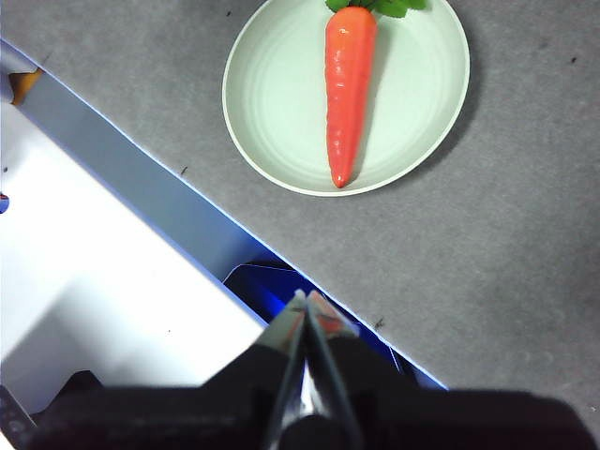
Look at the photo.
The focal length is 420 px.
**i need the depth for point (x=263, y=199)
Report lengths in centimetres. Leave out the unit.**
36.4

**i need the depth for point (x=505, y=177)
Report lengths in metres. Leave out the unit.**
0.316

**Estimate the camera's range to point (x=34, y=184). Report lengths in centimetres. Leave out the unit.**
43.6

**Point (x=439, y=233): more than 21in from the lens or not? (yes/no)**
No.

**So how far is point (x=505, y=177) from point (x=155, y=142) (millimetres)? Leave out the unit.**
305

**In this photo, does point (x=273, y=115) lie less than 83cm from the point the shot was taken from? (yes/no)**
Yes.

